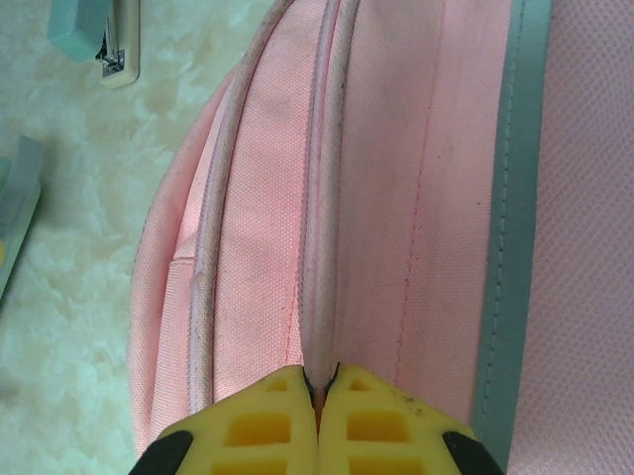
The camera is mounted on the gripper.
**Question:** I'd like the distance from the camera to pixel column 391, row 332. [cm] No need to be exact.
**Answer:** 10

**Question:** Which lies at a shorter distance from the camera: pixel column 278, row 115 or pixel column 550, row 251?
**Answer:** pixel column 550, row 251

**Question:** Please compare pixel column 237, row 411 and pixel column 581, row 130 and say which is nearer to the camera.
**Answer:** pixel column 237, row 411

